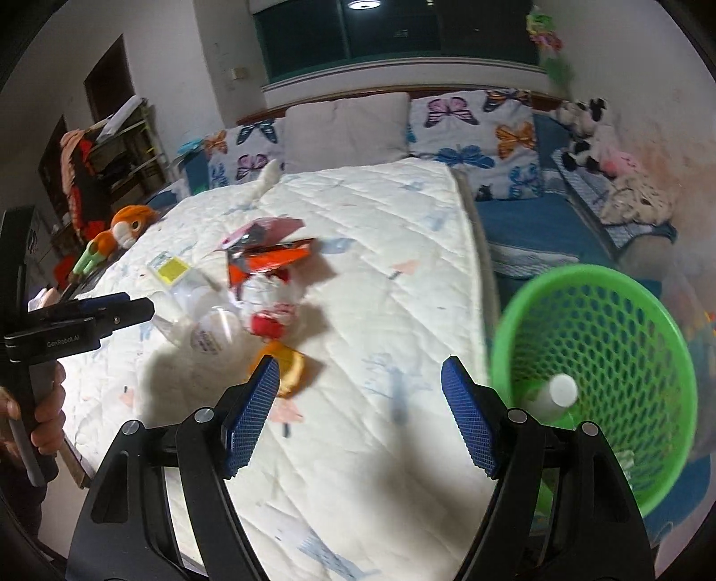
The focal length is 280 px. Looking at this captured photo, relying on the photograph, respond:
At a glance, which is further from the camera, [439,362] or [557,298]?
[557,298]

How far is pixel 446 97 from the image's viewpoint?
2.865 feet

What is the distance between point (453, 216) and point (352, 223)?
0.14 m

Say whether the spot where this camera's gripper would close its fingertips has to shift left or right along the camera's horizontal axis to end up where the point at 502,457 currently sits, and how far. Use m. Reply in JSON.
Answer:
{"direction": "right", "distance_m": 0.039}

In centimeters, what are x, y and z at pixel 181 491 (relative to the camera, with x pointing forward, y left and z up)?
(14.0, 14.4, -16.4)

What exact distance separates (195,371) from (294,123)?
1204 mm

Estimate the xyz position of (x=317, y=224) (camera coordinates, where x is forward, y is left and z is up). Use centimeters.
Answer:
(38.9, 6.2, 9.2)

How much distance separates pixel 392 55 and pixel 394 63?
136mm

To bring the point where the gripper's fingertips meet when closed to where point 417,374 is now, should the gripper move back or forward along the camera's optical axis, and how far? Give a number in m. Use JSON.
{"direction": "forward", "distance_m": 0.068}

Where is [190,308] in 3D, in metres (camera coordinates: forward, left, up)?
(0.243, 0.174, -0.020)

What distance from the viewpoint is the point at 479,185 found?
970mm

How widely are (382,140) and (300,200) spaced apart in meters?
0.73

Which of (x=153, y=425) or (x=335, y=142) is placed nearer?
(x=153, y=425)

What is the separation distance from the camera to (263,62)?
154.1 centimetres

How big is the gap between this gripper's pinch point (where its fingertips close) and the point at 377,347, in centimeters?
9.5

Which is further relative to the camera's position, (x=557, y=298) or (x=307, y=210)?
(x=307, y=210)

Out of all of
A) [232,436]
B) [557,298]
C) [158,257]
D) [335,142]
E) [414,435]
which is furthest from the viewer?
[335,142]

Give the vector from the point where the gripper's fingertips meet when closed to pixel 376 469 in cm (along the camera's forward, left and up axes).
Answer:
(2.2, -0.9, -8.2)

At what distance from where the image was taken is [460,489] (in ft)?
0.43

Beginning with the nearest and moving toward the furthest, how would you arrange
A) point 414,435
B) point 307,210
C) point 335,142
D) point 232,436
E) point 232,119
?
point 232,436, point 414,435, point 307,210, point 335,142, point 232,119

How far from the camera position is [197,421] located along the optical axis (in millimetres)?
67

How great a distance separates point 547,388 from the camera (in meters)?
0.30

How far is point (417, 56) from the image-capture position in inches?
53.47

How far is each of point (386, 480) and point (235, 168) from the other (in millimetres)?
1417

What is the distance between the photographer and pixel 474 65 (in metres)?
1.24

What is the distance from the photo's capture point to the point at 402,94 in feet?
3.02

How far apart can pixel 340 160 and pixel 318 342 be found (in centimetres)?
101.7
